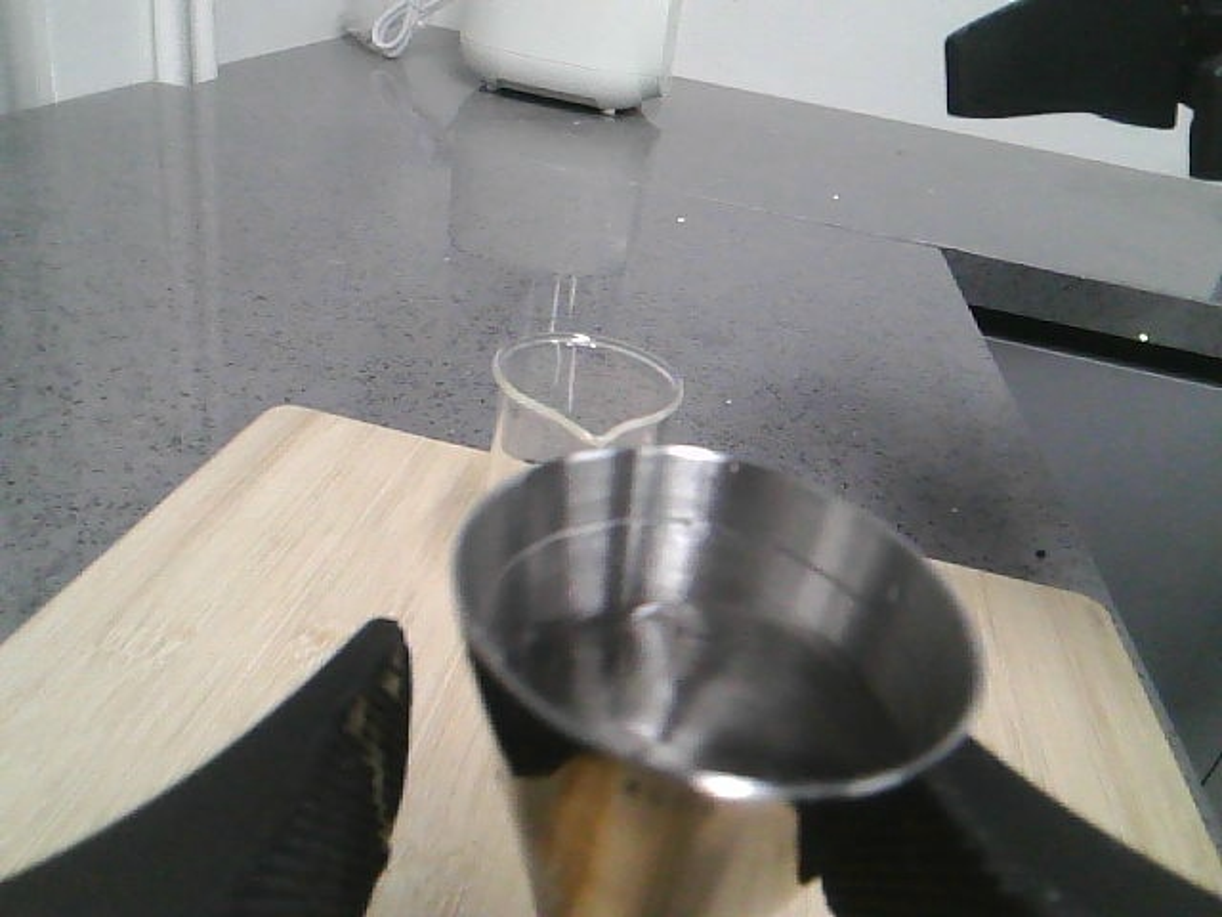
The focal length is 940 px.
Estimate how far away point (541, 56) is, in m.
0.88
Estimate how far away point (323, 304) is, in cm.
43.1
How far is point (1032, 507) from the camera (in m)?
0.39
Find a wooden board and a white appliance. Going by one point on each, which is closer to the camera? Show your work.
Wooden board: at (316, 530), depth ≈ 25.8 cm
White appliance: at (587, 52), depth ≈ 87.2 cm
Comparison: 25.8 < 87.2
Closer: wooden board
